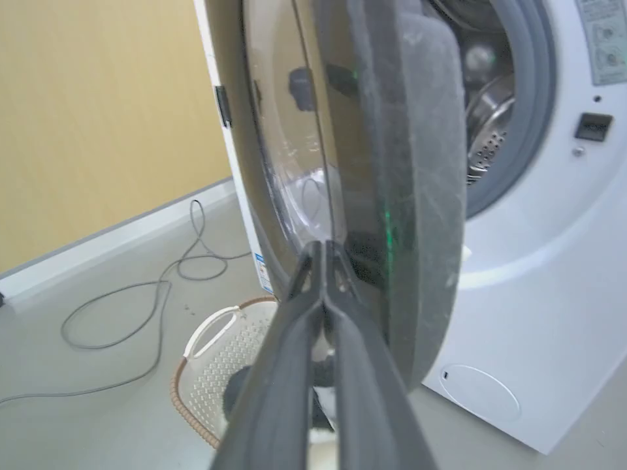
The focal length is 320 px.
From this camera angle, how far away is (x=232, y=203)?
1285 mm

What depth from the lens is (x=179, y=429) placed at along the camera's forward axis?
565mm

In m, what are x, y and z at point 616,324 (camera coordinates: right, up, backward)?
(0.297, -0.088, -0.300)

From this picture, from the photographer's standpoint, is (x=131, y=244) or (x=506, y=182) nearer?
(x=506, y=182)

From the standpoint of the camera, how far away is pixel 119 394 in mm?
628

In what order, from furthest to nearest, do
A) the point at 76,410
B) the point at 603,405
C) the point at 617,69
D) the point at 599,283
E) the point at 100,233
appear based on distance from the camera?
the point at 100,233 → the point at 76,410 → the point at 603,405 → the point at 599,283 → the point at 617,69

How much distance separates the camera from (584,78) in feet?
0.80

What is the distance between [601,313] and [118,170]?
1.15m

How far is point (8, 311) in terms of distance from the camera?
0.86m

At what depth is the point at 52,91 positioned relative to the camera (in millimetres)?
802

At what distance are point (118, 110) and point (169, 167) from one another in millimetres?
231

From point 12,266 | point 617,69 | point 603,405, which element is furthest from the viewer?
point 12,266

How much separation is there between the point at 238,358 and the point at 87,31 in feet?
2.95

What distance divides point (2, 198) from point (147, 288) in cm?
43.3

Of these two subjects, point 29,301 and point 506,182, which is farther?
point 29,301

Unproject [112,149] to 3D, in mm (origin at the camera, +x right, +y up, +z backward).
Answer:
(-601, 256, -951)

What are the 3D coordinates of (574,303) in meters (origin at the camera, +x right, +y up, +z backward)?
(0.267, -0.070, -0.319)

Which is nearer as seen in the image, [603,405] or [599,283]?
[599,283]

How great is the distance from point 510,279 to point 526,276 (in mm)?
18

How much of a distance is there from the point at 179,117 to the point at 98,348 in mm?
730

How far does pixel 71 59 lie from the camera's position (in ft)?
2.63

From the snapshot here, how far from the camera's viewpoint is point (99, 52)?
33.02 inches

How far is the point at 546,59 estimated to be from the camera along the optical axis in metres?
0.25
